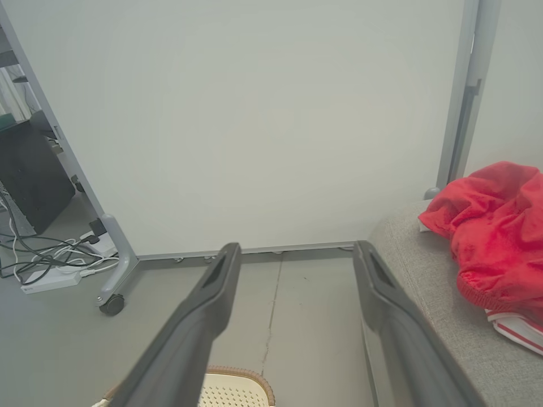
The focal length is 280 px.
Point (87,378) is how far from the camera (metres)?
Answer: 0.660 m.
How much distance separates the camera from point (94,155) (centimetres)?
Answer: About 78.5 cm from the camera.
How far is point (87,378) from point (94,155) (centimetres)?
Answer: approx 56.5 cm
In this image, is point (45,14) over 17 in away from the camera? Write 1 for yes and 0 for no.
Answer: 1
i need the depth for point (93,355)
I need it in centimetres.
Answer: The depth is 72.0 cm.
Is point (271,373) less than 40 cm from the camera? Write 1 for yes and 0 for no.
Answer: 0
